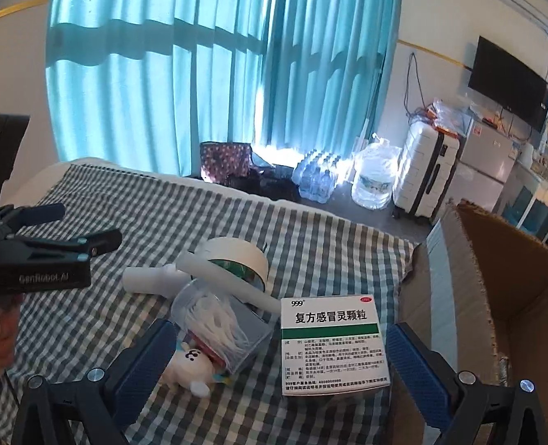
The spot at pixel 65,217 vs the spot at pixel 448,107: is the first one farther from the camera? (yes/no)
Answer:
no
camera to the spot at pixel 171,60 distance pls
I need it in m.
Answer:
around 0.907 m
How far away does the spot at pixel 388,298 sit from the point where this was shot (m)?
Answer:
around 0.285 m
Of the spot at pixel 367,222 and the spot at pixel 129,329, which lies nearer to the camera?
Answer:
the spot at pixel 129,329
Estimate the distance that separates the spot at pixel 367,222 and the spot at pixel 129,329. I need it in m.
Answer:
around 1.451 m
